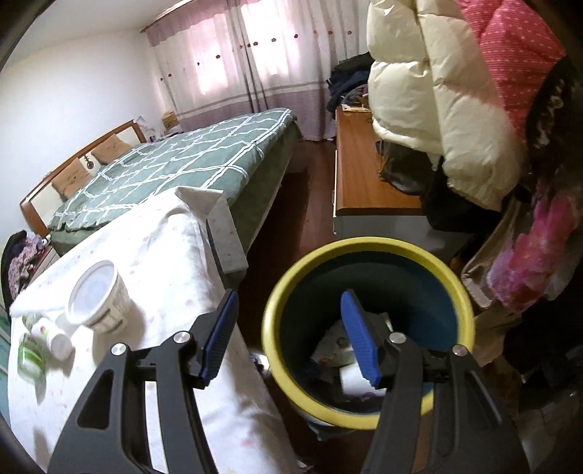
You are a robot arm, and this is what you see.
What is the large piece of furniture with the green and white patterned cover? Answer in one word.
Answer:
Bed
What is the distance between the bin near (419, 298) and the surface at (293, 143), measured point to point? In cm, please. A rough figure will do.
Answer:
182 cm
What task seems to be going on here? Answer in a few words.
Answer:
Possibly putting items into a bin
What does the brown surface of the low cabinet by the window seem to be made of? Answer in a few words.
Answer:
Wood or wood veneer
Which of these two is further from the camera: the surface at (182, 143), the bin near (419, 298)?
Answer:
The surface at (182, 143)
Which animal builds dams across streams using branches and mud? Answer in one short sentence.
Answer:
Beavers build dams from branches and mud.
